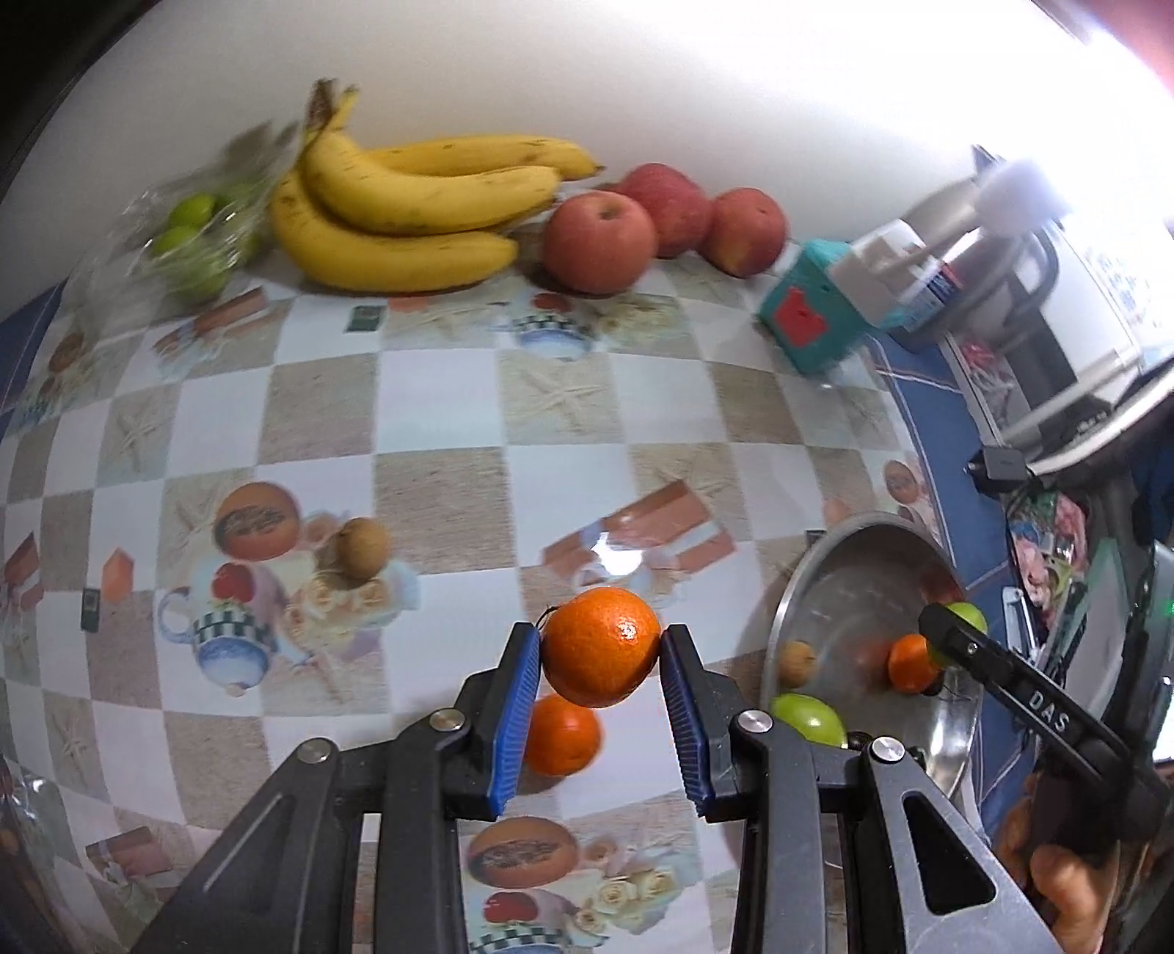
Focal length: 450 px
**What's the camera depth reading for the teal box?
Options: 0.278 m | 0.433 m**
0.278 m

**I'd like to know the width of the orange seen at x=601, y=641.
Options: 0.234 m | 0.036 m | 0.068 m | 0.126 m**
0.036 m

**Tell me which of the small brown round fruit seen at x=365, y=541 and the orange seen at x=601, y=641 sits nearer to the lens.
Options: the small brown round fruit | the orange**
the orange

